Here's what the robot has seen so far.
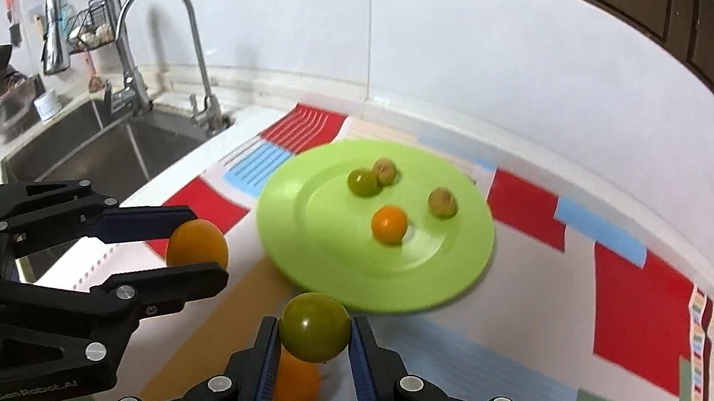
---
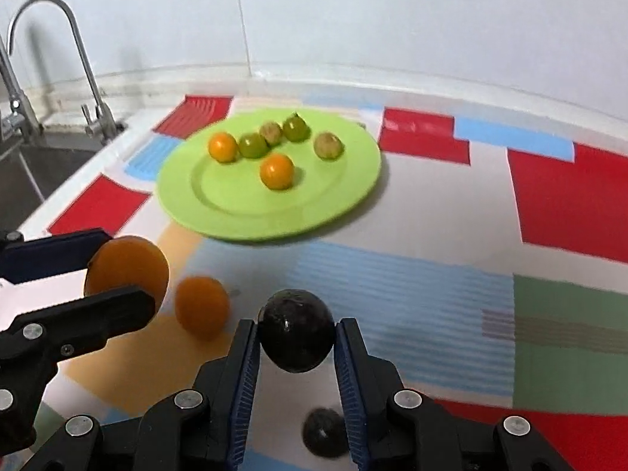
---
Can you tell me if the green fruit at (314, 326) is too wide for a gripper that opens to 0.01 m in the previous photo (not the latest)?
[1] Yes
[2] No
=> 1
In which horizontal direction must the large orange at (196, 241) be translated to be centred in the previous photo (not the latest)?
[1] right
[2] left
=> 1
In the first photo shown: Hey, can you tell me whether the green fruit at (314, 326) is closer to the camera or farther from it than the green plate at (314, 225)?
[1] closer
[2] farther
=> 1
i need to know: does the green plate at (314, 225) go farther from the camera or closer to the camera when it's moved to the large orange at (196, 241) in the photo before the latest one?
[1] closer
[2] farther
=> 1
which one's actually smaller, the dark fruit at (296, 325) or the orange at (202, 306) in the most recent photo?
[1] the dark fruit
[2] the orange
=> 1
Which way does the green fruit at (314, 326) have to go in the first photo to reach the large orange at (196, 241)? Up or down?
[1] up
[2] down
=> 1
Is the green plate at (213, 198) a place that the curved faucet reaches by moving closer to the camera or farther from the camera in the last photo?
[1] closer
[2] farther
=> 1
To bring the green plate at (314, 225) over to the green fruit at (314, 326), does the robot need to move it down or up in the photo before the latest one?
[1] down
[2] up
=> 1
